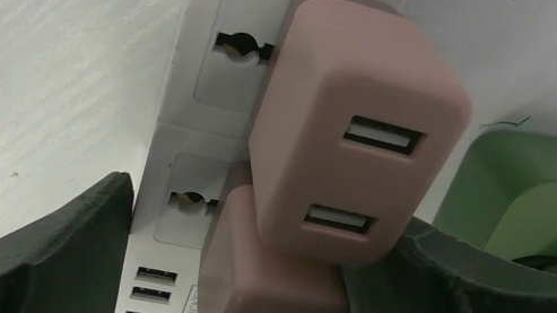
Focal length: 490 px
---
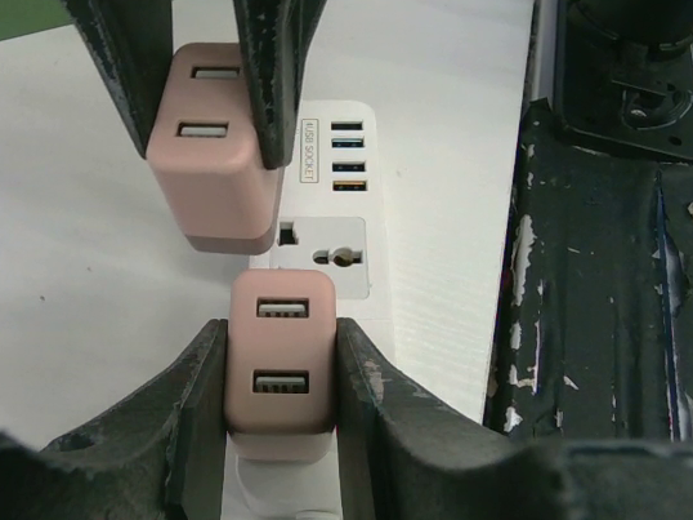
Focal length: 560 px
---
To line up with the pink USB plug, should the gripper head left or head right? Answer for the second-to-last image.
right
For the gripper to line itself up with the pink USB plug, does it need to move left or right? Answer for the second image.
left
